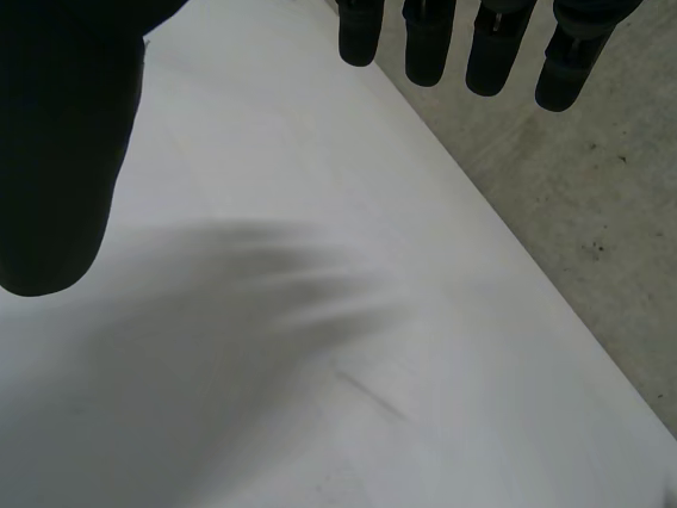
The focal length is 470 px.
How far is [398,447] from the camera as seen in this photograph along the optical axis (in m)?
0.22

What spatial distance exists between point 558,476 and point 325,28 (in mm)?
645

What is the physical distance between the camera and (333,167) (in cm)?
37.0

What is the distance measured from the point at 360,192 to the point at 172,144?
0.17 metres

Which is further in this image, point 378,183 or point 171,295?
point 378,183

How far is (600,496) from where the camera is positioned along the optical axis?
1.051ft

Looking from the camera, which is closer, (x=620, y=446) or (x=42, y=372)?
(x=42, y=372)

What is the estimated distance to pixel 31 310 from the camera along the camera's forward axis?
0.481 feet

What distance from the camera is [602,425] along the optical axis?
41.6 centimetres

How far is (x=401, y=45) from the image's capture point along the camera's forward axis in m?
0.77

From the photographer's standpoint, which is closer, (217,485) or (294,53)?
(217,485)

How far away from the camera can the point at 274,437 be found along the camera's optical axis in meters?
0.18

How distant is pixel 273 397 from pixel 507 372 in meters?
0.22

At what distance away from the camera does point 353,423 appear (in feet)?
0.68

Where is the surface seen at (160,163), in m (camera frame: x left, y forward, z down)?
(0.089, 0.233, -0.045)

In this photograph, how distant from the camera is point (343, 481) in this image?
18.3cm

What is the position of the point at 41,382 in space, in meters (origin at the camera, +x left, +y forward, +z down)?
(0.086, 0.135, 0.037)

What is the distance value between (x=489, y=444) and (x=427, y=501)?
0.08 meters

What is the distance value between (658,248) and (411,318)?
0.45 metres

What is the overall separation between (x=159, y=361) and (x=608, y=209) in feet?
2.02

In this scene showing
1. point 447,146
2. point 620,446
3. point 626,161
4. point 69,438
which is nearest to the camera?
point 69,438

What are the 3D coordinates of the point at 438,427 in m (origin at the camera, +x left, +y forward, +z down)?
(-0.052, 0.246, 0.091)

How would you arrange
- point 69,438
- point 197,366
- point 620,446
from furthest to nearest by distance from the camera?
point 620,446 > point 197,366 > point 69,438
